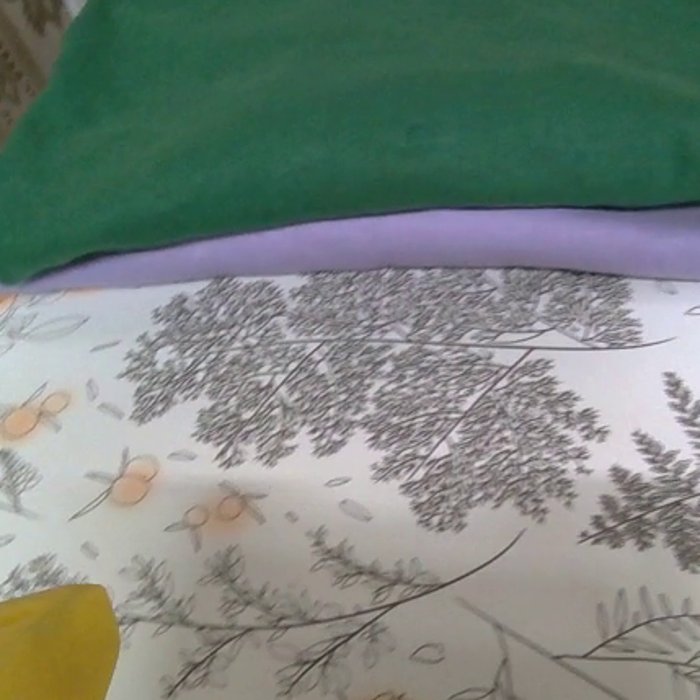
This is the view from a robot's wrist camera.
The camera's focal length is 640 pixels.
In camera terms, does the TCP go up or down to point at the big dark green soft t-shirt near (413, 98)? Answer in a sentence. Answer: Going by the hand-eye camera, the hand must shift toward the big dark green soft t-shirt near (413, 98) up.
Looking through the gripper camera, what's the vertical distance between the gripper's aim line and the pale purple folded t-shirt near (544, 240) (mm)? Answer in a sentence. Answer: According to the wrist camera, the pale purple folded t-shirt near (544, 240) sits relative to the claw's center line at 27 mm up.
What is the lateral distance, with direction, from the gripper tips to the pale purple folded t-shirt near (544, 240) (mm)? Answer in a sentence. Answer: The arm's lateral step to align the jaws with the pale purple folded t-shirt near (544, 240) is 34 mm right.
How far does the hand need to go straight ahead to be even with the big dark green soft t-shirt near (413, 98) (mm)? Answer in a sentence. Answer: Along the tool axis, the big dark green soft t-shirt near (413, 98) sits beyond the tool tip by 120 mm.
